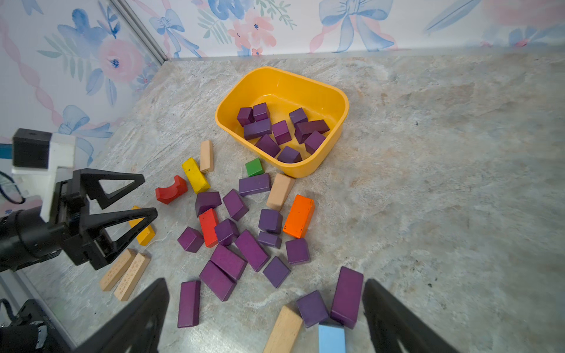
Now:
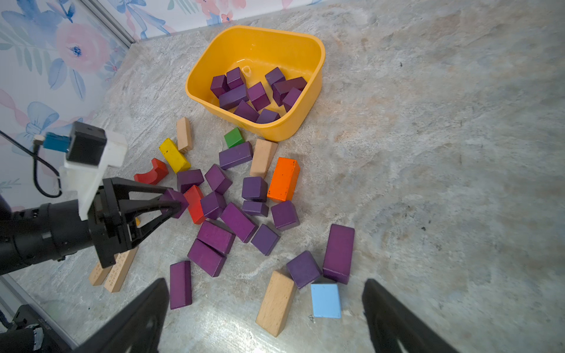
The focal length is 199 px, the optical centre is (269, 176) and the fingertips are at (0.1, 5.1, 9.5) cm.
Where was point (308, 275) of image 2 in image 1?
[317, 316]
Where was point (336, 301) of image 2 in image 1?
[342, 346]
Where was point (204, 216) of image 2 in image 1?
[219, 239]
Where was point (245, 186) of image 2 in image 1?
[263, 217]
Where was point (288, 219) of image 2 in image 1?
[302, 256]
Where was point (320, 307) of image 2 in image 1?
[326, 350]
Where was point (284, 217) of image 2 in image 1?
[298, 255]
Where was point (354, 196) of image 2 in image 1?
[365, 242]
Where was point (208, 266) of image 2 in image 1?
[218, 290]
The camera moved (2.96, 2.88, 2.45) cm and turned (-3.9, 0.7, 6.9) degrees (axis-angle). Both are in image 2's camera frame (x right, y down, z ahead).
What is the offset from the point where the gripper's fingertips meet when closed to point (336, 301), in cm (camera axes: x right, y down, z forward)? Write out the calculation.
In image 1: (342, 346)
Lens distortion: small, but non-square pixels can throw off triangulation
Estimated depth ≈ 23.3 cm
Right of the camera ≈ 7.9 cm
Down from the camera ≈ 13.7 cm
From the fingertips = (right, down, depth) - fingertips = (7.9, 13.7, 23.3) - (0.1, 5.1, 9.5) = (7.8, 8.6, 13.8) cm
If I closed now, would that point be between the fingertips? no
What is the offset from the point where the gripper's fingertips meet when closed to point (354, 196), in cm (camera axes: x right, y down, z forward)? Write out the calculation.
In image 1: (365, 242)
Lens distortion: small, but non-square pixels can throw off triangulation
Estimated depth ≈ 28.9 cm
Right of the camera = (x - centre x) * depth / focal length = (354 - 269) * 28.9 / 199 = 12.3 cm
Down from the camera = (y - centre y) * depth / focal length = (196 - 176) * 28.9 / 199 = 2.9 cm
From the fingertips = (right, down, depth) - fingertips = (12.3, 2.9, 28.9) - (0.1, 5.1, 9.5) = (12.2, -2.2, 19.4) cm
If I closed now, would that point be between the fingertips? no
